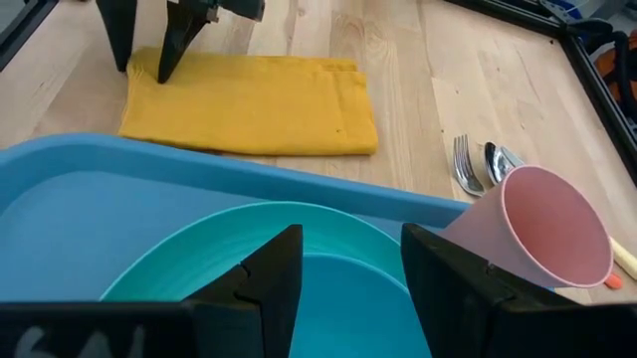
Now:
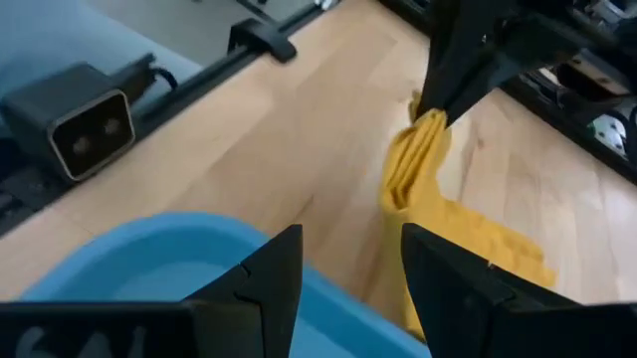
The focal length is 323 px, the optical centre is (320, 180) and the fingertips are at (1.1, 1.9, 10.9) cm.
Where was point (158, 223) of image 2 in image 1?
[20, 153]
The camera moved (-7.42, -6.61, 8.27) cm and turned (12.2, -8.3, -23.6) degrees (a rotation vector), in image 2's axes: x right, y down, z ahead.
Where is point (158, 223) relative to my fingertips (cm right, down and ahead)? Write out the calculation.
In image 1: (20, 153)
Lens distortion: small
Corrected for the turn = (20, 153) rotated by (-12.2, 8.3, 23.6) degrees = (120, 125)
Shift in y = 125 − 223 = -98 px
Pixels from centre = 125 − 180 = -55 px
Depth = (focal length × move down − pixels from centre × move ahead) / shift = (323 × (-6.61) − (-55) × 8.27) / (-98) = (-2135.03 − (-454.85)) / (-98) = -1680.18 / (-98) = 17.1 cm
Right of the camera = (x − centre x) × depth / focal length = (158 − 320) × 17.1 / 323 = -8.6 cm
Down from the camera = (y − centre y) × depth / focal length = (223 − 180) × 17.1 / 323 = 2.3 cm
From the fingertips = (right, down, depth) − fingertips = (-8.6, 2.3, 17.1) − (1.1, 1.9, 10.9) = (-9.7, 0.4, 6.2) cm
Between the fingers? no
